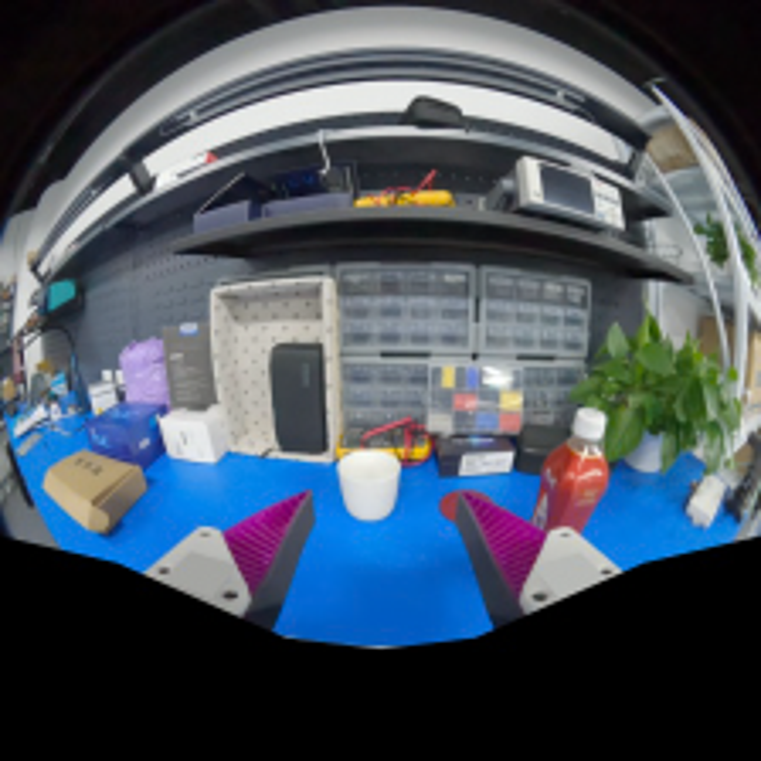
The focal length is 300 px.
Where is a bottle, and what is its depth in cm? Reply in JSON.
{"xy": [575, 473], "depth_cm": 18.2}
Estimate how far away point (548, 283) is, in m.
0.530
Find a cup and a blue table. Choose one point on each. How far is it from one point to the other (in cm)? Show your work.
Cup: at (368, 484), depth ≈ 36.4 cm
Blue table: at (375, 579), depth ≈ 29.4 cm
Offset across the image ≈ 10.3 cm
Depth offset = 36.4 − 29.4 = 7.0 cm
Distance = √(offset across the image² + depth offset²) = √(10.3² + 7.0²) = 12.5 cm
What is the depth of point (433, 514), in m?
0.414
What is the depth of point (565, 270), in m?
0.653
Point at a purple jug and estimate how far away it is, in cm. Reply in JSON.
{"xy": [144, 372], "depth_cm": 56.5}
